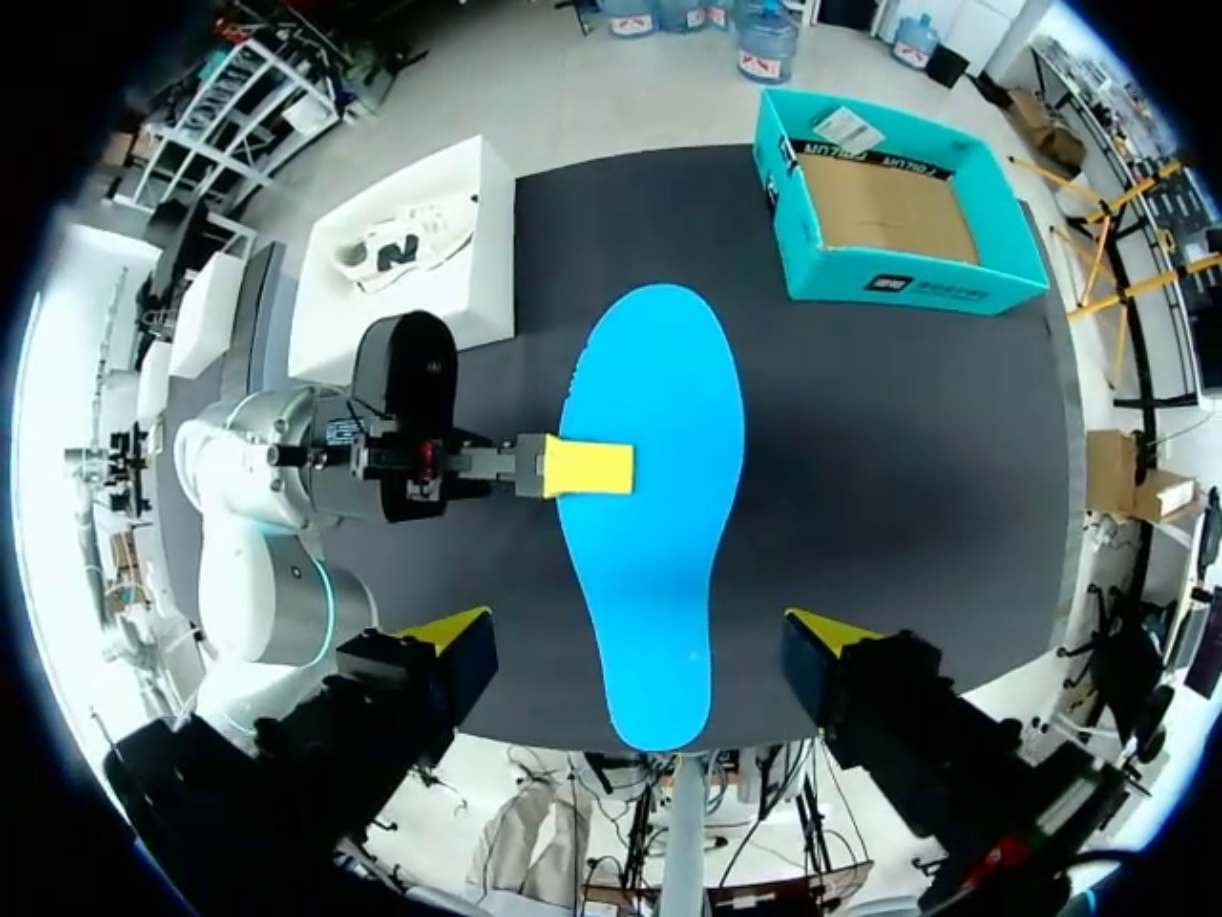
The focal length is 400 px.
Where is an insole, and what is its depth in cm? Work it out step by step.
Location: (655, 377)
Edge pixels: (560, 515), (726, 519)
Size in the image = √((726 − 560)² + (519 − 515)²) = 166 px
True size ≈ 7.8 cm
Depth = focal length × true size / size in the image = 400 × 7.8 / 166 = 18.8 cm
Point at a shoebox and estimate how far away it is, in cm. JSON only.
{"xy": [898, 211], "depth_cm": 45.4}
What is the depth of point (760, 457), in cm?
50.8
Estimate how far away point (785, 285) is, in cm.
49.3
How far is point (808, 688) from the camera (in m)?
0.09
